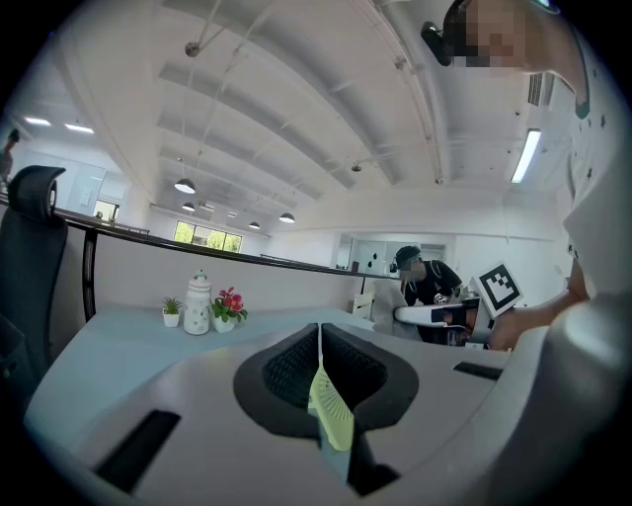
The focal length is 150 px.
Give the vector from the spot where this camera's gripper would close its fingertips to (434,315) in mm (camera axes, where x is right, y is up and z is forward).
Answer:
(154, -36, 53)

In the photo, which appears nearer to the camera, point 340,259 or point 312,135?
point 312,135

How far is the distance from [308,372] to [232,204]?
20.822 ft

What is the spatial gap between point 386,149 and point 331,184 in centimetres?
214.8

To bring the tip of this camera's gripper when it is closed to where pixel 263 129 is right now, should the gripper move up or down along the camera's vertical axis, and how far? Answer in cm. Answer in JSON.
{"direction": "up", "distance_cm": 268.6}

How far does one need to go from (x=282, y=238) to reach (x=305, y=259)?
132.4cm

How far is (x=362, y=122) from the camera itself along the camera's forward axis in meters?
2.189

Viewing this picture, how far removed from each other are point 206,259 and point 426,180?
4.586 meters

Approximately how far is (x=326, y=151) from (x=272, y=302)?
3785mm

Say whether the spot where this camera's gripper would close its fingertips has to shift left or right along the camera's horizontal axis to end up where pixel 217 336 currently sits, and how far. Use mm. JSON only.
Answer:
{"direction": "left", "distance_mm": 317}

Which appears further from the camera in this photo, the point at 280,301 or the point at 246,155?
the point at 246,155

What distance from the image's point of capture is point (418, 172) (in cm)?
300.4

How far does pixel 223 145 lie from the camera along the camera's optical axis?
2.902m

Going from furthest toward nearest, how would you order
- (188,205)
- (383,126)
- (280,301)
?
(188,205), (383,126), (280,301)

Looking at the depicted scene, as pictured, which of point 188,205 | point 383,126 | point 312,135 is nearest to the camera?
point 383,126

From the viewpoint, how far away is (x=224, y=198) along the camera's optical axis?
4.957 meters

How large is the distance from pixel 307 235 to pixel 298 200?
147.3 centimetres

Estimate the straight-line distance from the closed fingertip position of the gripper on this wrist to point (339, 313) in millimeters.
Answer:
856

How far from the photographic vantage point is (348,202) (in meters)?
4.719

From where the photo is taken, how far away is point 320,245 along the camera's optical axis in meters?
5.265

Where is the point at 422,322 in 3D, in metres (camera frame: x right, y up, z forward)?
(0.149, -0.102, 0.173)

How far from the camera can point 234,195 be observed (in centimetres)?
499.8

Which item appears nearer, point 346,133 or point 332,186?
point 346,133

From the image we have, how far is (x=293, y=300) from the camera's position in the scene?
2.714 feet

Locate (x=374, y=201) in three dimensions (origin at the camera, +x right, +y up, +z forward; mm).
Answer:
(1706, 1484, 4126)

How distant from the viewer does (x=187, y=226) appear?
14.115 ft

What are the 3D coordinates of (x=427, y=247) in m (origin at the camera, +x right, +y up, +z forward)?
(3.385, 0.108, 3.978)
